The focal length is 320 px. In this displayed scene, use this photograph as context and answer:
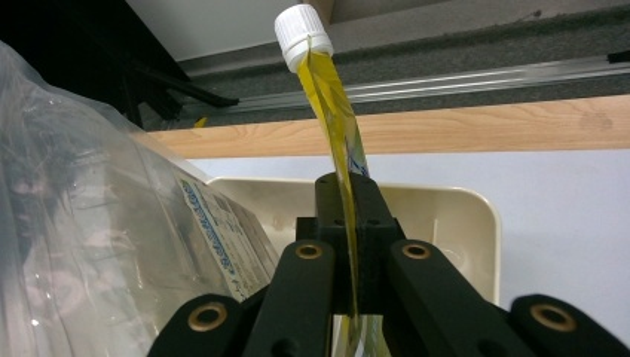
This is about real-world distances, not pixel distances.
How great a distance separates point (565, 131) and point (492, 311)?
33.6 centimetres

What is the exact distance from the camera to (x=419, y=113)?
14.70 inches

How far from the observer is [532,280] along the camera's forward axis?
24.2 cm

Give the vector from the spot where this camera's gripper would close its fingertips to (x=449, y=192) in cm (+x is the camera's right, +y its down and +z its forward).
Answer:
(7.7, 0.3, 9.2)

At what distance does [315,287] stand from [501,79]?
1198mm

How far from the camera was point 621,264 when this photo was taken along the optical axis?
22.9 cm

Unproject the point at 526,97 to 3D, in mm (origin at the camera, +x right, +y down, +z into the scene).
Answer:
(657, -249, 992)

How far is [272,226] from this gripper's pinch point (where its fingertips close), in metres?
0.232

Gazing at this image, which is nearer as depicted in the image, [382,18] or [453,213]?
[453,213]

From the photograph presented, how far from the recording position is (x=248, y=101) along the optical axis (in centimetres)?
142.6

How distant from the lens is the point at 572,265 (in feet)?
0.779

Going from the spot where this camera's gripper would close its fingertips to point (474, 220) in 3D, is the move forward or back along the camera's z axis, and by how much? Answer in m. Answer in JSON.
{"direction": "forward", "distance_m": 0.099}

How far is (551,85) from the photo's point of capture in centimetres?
98.6

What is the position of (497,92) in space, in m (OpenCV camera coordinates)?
(0.588, -0.273, 1.033)

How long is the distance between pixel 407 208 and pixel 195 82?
64.37 inches

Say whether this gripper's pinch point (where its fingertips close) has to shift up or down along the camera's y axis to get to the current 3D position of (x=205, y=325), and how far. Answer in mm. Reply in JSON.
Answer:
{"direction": "down", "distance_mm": 18}

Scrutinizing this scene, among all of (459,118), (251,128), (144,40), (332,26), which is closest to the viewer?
(459,118)

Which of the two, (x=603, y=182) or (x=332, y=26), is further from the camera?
(x=332, y=26)

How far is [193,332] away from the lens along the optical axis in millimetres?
52

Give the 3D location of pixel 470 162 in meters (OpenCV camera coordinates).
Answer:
(0.147, -0.014, 0.303)

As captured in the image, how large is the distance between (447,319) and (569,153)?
30.3cm

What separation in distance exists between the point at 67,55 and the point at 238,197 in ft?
4.545

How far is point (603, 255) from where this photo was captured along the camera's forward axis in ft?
0.770

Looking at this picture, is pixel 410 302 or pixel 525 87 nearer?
pixel 410 302

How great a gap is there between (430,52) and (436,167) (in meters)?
1.038

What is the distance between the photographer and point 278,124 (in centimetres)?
44.6

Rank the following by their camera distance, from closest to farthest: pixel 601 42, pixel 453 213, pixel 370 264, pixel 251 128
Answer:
pixel 370 264
pixel 453 213
pixel 251 128
pixel 601 42
